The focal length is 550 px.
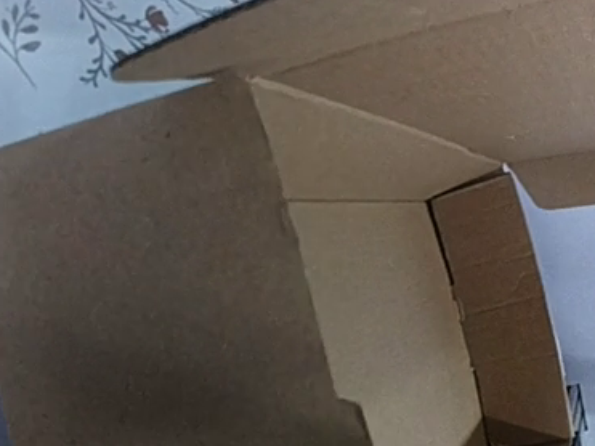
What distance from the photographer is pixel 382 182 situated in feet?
0.80

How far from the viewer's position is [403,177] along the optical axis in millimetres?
253

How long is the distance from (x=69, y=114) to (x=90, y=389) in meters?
0.10

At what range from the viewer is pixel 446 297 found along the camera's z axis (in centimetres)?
33.8

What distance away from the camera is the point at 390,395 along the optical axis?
24.5 centimetres

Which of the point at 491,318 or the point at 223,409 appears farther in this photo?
the point at 491,318

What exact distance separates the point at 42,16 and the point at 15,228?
9.4 cm

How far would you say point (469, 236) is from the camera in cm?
33.9

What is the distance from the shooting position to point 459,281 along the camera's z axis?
1.133ft

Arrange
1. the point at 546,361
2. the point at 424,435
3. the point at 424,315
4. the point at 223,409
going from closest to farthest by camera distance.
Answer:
the point at 223,409 < the point at 424,435 < the point at 424,315 < the point at 546,361

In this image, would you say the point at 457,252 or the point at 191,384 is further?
the point at 457,252

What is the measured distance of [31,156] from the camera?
9.2 cm

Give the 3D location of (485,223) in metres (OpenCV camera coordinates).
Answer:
(0.119, 0.000, 0.334)

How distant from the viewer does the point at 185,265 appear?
0.08 metres

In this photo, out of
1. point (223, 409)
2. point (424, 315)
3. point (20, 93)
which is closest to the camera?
point (223, 409)

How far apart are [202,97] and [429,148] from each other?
0.15m

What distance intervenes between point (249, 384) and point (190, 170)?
0.04 metres

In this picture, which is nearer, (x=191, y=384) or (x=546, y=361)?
(x=191, y=384)

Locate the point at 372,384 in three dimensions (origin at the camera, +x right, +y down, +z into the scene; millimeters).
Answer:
(34, 71, 234)

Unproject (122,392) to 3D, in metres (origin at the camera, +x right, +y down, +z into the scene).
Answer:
(-0.029, 0.029, 0.086)

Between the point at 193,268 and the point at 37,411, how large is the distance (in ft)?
0.14

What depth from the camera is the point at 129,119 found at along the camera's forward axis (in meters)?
0.09
